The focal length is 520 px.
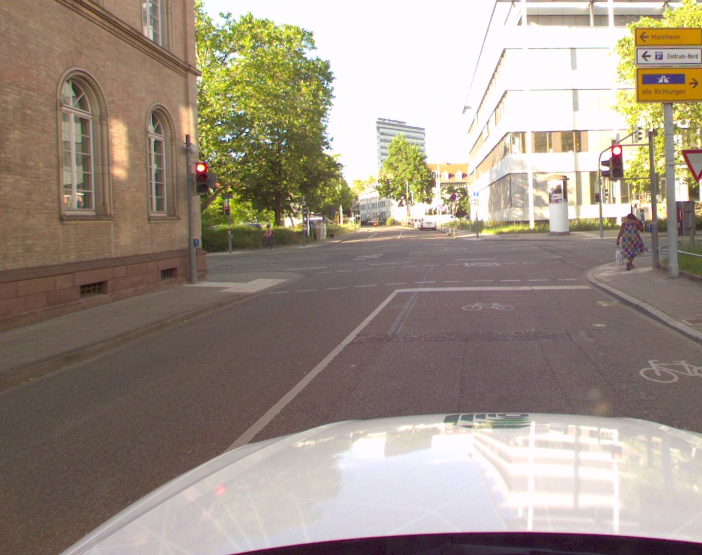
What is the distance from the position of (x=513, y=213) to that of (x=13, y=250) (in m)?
40.2

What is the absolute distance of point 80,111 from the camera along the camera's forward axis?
38.2 ft

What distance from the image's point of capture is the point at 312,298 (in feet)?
38.9

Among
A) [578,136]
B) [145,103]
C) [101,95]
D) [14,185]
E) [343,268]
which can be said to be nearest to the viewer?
[14,185]

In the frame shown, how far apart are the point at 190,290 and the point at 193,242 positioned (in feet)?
5.71

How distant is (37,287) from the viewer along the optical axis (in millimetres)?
10289

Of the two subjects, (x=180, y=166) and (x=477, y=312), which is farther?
(x=180, y=166)

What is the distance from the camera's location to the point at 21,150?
9926mm

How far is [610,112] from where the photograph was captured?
4203cm

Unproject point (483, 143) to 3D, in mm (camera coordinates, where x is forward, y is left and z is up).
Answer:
(65668, -17655, 17340)

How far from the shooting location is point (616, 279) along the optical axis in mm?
10851

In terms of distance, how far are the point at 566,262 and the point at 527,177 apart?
3077cm

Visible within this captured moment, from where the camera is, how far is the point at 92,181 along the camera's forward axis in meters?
12.2

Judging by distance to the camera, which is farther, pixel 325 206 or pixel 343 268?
pixel 325 206

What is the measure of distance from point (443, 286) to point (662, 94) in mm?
6289

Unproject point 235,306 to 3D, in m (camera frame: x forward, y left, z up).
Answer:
(11.60, 2.13, -0.53)

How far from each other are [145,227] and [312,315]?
6.27m

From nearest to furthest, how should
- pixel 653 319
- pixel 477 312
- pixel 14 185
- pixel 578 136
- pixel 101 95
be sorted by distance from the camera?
pixel 653 319 < pixel 477 312 < pixel 14 185 < pixel 101 95 < pixel 578 136

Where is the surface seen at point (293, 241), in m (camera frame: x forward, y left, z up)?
(40.15, 3.65, 2.71)

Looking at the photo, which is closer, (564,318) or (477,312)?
(564,318)

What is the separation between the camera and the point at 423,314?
8.43m

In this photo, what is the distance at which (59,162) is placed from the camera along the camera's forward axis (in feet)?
35.4

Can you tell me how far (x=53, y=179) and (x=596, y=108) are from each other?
144ft
